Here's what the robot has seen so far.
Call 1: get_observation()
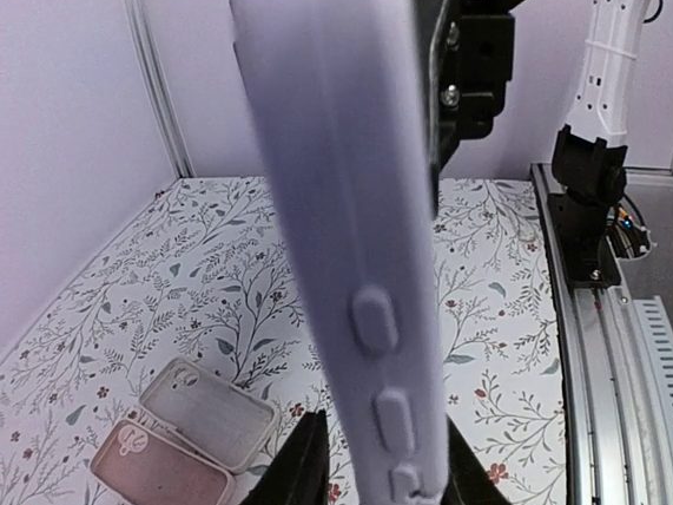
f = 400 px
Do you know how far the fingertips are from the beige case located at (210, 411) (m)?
0.319 meters
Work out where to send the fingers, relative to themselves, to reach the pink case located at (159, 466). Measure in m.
left 0.194 meters; down 0.233 meters; forward 0.099 meters
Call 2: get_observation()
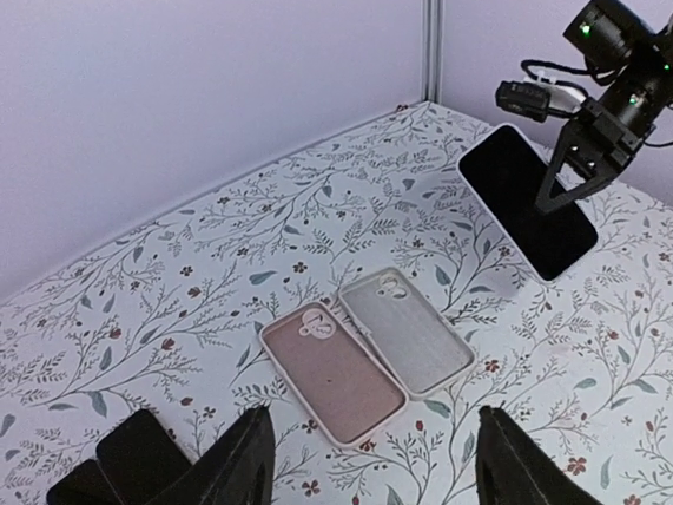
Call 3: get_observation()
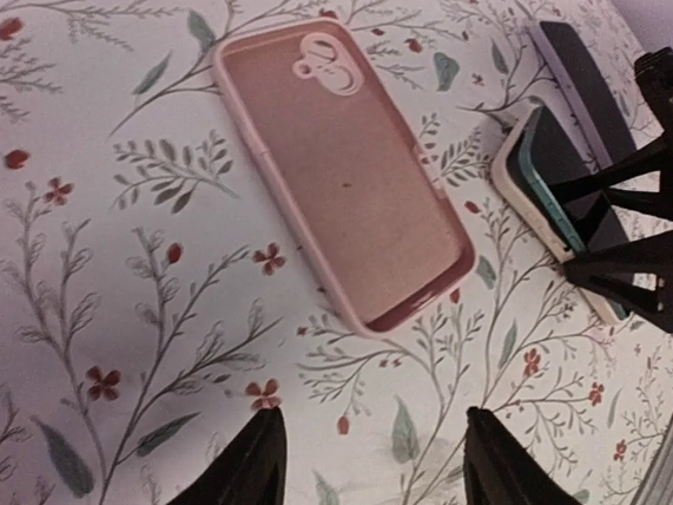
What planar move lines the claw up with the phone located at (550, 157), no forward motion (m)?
right 0.103 meters; up 0.029 meters
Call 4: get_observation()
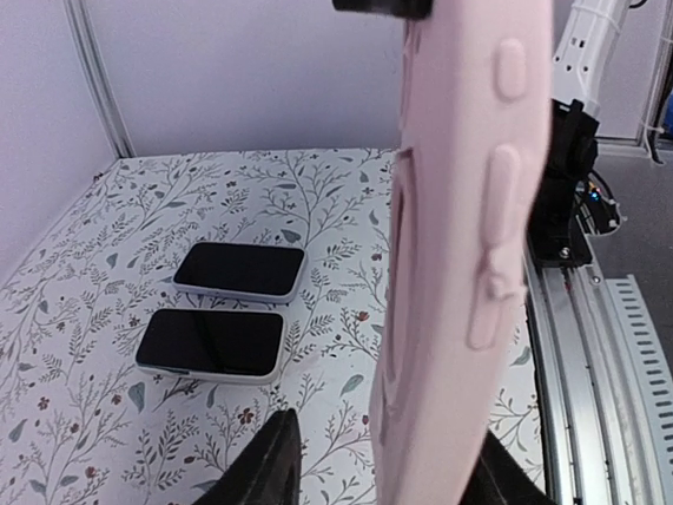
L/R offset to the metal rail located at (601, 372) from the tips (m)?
right 0.201 meters
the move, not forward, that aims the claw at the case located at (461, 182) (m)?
right 0.010 meters; up 0.072 meters
